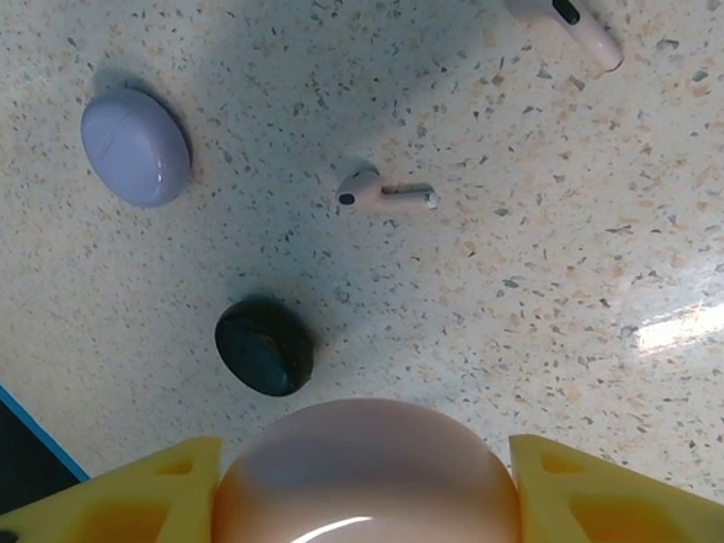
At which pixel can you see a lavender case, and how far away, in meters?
(135,147), 0.216 meters

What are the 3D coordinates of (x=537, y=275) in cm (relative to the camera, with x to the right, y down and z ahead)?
(5.6, 0.1, 18.2)

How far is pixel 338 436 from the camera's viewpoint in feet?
0.265

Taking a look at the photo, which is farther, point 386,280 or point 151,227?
point 151,227

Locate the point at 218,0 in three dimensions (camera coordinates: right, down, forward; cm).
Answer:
(-4.8, -9.0, 18.5)

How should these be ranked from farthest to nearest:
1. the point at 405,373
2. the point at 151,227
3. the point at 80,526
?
the point at 151,227 → the point at 405,373 → the point at 80,526

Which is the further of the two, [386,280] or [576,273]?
[386,280]

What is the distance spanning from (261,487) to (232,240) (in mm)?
182

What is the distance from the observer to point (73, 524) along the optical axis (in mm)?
69

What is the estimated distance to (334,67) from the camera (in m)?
0.178

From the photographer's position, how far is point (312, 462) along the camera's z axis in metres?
0.078

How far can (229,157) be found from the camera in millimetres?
222

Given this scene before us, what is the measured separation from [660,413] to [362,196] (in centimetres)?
12.1

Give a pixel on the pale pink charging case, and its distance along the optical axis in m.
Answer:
(362, 492), 0.076 m

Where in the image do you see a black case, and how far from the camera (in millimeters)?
[263,347], 247 millimeters

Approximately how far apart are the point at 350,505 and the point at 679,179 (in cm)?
12.2

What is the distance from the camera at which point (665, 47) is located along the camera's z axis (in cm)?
13.1

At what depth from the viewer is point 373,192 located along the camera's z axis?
186 millimetres

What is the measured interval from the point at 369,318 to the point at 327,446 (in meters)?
0.153

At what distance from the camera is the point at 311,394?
283 mm
